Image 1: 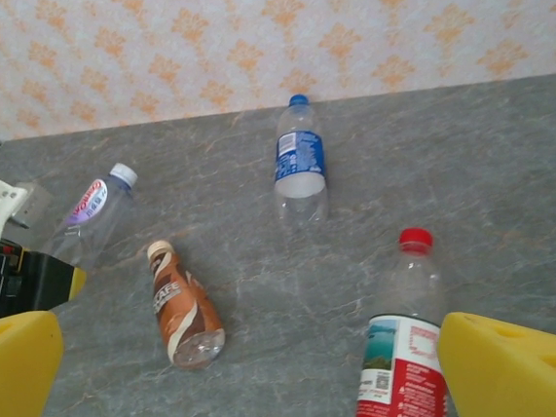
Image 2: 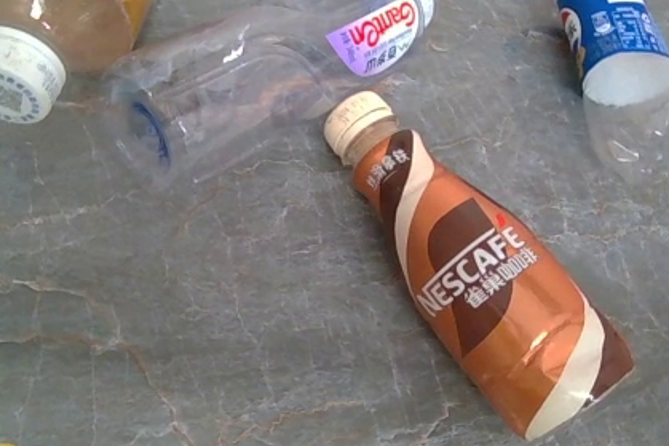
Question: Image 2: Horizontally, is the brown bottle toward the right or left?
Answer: Right.

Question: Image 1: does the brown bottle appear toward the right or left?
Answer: Left.

